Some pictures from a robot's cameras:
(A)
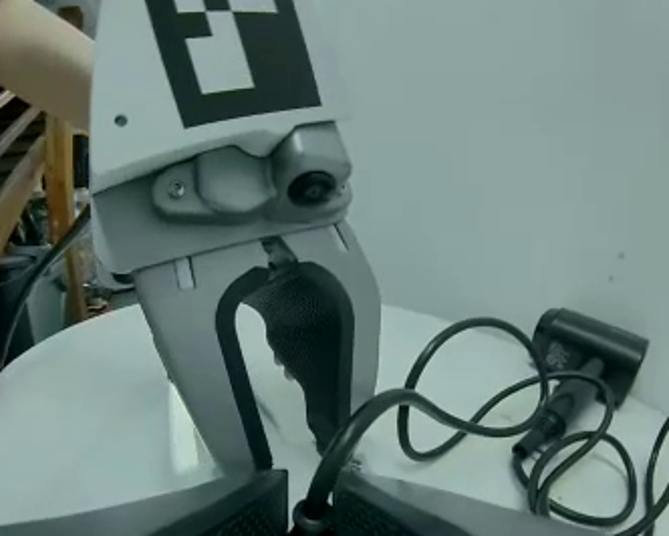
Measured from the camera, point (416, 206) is 59.6 centimeters away.
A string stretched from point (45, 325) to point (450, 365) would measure 181.7 centimeters.
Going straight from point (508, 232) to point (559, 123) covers 16.3 centimeters.
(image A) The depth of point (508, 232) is 42.0 centimeters.
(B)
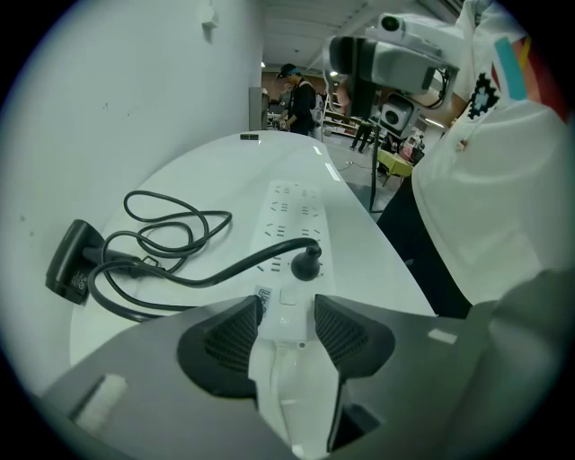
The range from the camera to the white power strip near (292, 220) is 19.0 centimeters.
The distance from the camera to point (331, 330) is 7.4 centimeters.
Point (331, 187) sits 27.6 centimeters from the camera.
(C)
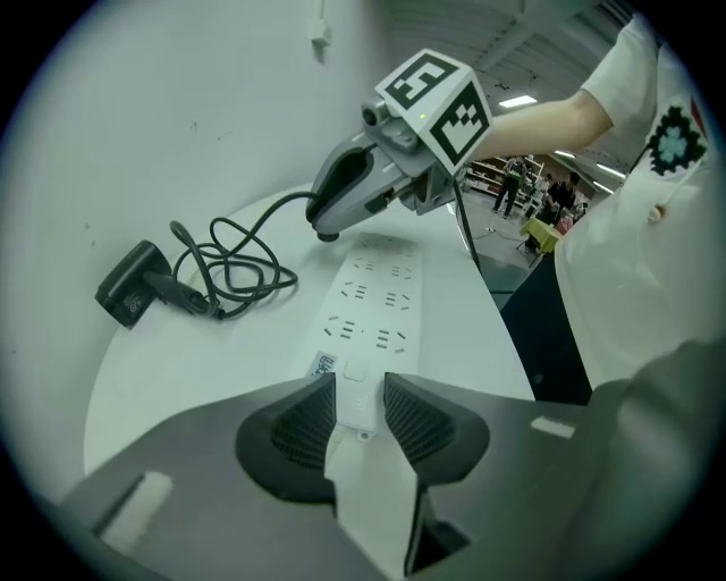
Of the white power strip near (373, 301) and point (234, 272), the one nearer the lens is the white power strip near (373, 301).
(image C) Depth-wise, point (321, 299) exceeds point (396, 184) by 4.6 centimeters.
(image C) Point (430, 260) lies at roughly 22.0 centimeters from the camera.
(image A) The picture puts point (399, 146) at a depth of 63.3 centimeters.
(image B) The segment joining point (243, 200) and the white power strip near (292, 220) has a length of 9.6 centimeters.
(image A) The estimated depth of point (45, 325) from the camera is 115.8 centimeters.
